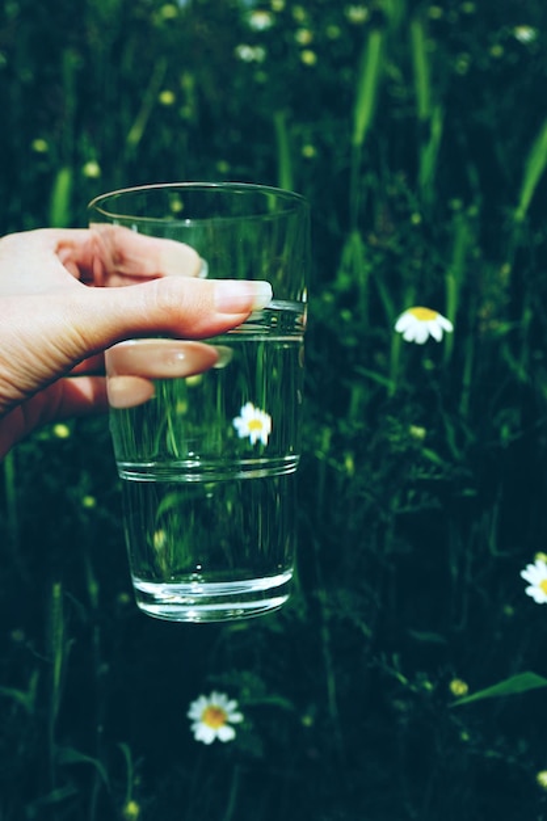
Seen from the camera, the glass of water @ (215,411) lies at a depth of 455 mm.
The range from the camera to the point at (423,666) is 532 mm.
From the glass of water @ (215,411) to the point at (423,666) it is 144 mm.
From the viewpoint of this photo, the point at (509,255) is 621 mm away.
